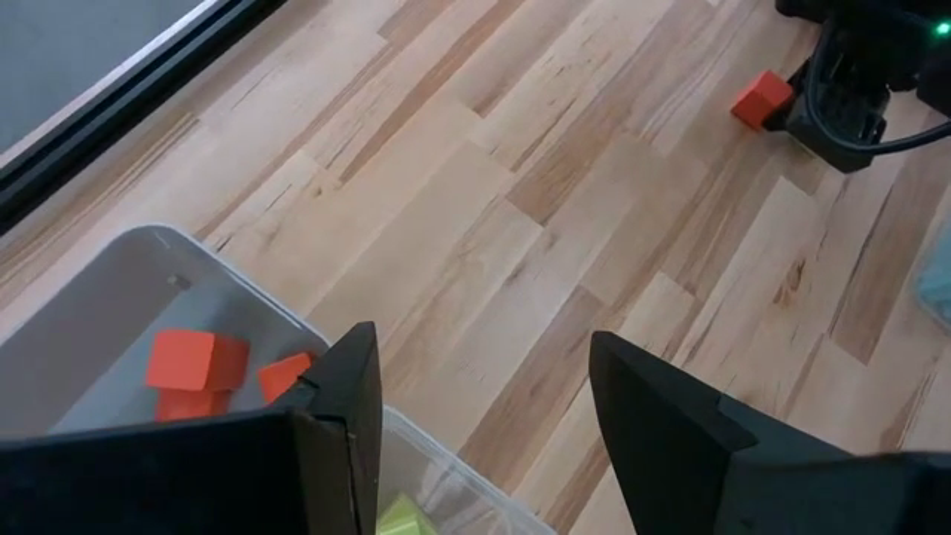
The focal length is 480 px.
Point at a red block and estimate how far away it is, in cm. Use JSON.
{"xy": [199, 358], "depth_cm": 25.5}
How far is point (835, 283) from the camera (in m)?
0.390
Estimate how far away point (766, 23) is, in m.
0.456
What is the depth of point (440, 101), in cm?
38.2
